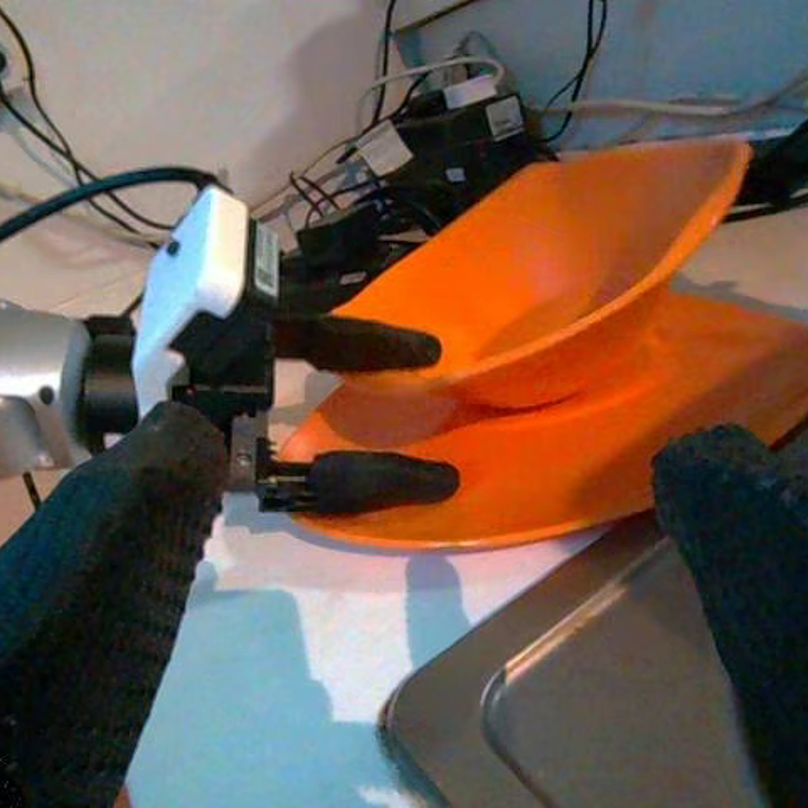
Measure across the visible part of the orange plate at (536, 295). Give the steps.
True span ≈ 16.0 cm
Edges: (404, 395), (742, 143)
Apparent span = √((742 - 404)² + (395 - 143)²) = 422 px
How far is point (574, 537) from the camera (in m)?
0.220
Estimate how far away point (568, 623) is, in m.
0.189
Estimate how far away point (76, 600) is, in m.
0.062
